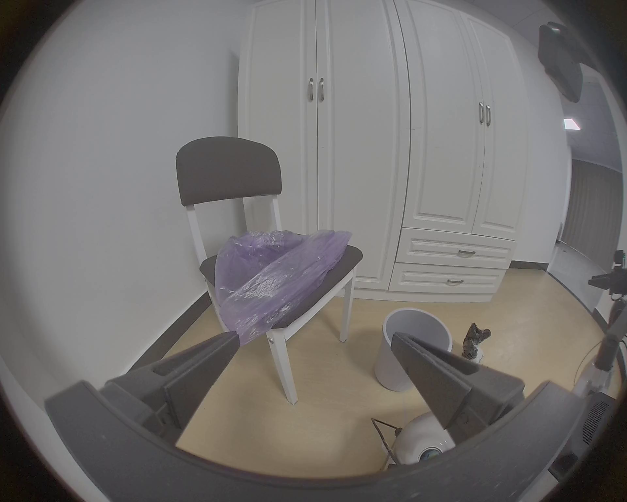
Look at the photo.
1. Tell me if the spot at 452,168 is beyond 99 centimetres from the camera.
no
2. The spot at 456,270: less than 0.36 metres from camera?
no
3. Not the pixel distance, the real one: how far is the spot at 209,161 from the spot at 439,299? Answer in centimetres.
Approximately 127.8 centimetres.
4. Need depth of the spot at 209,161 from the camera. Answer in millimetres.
Looks like 412 millimetres.
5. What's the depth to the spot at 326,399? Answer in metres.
Its depth is about 0.458 metres.
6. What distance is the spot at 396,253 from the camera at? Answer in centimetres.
Looks like 79.0 centimetres.
